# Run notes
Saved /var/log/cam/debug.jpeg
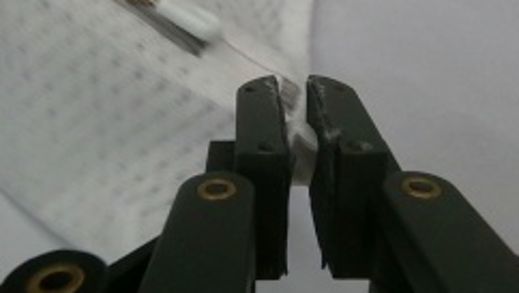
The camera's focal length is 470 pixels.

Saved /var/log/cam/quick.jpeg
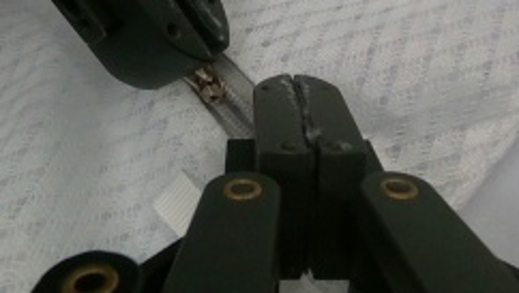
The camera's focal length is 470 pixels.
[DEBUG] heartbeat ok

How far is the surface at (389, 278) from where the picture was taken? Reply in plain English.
It's roughly 6.2 cm from the lens.
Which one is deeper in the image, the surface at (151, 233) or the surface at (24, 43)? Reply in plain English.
The surface at (24, 43) is the farther one.
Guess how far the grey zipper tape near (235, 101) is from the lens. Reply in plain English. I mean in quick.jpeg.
It's about 11.3 cm away.
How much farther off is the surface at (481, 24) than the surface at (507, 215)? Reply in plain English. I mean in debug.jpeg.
Just about 2.2 cm.
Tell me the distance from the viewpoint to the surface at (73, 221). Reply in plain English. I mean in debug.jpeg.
Its depth is about 15.8 cm.
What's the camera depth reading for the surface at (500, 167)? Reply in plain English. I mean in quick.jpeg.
I'd say 10.4 cm.
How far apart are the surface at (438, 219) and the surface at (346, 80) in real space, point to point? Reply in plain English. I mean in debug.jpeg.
About 10.2 cm, straight-line.
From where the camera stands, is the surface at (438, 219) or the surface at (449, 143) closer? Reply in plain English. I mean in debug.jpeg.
Going with the surface at (438, 219).
